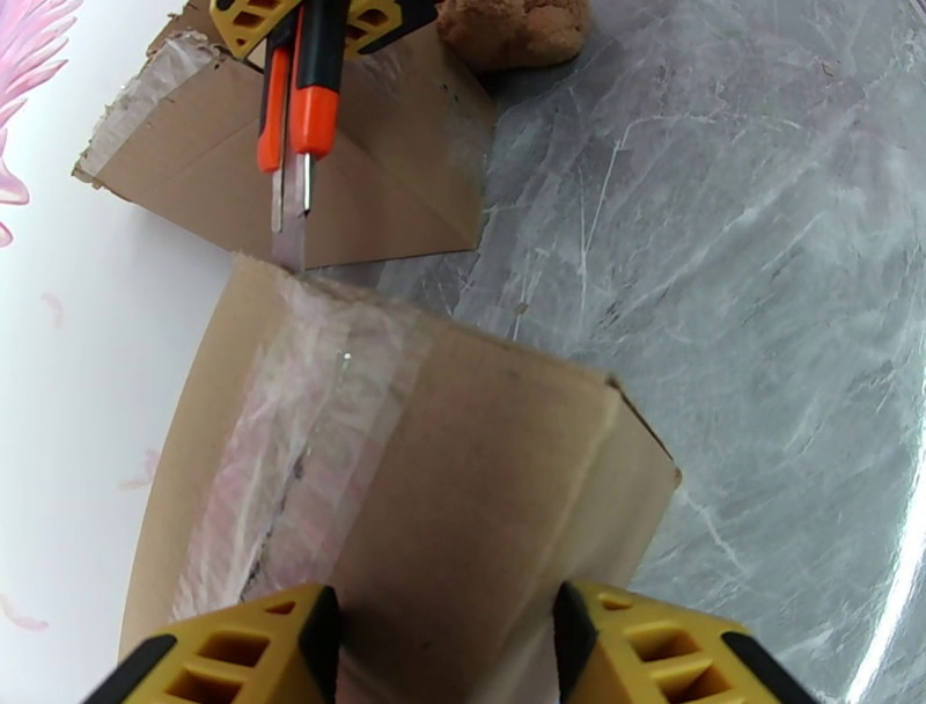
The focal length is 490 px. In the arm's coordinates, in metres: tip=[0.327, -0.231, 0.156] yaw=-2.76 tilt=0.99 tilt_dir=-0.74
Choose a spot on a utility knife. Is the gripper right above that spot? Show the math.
Utility knife: at (302, 109)
Where the gripper would land: (629, 559)
Gap right in the picture ~ -0.030 m
Gap up in the picture ~ 0.124 m
Picture right, in the arm's axes = (cos(yaw), sin(yaw)) = (cos(-2.76), sin(-2.76)) = (-0.928, -0.372)
Picture up, in the arm's axes = (-sin(yaw), cos(yaw)) = (0.372, -0.928)
Move = gap right * picture right + gap up * picture up = -0.030 * (-0.928, -0.372) + 0.124 * (0.372, -0.928) = (0.074, -0.104) m
Target = tip + move = (0.327, -0.231) + (0.074, -0.104) = (0.401, -0.335) m
Length of the move = sqrt(0.074**2 + (-0.104)**2) = 0.128 m
Lined up (within 0.02 m)? 0.128 >= 0.02, so no
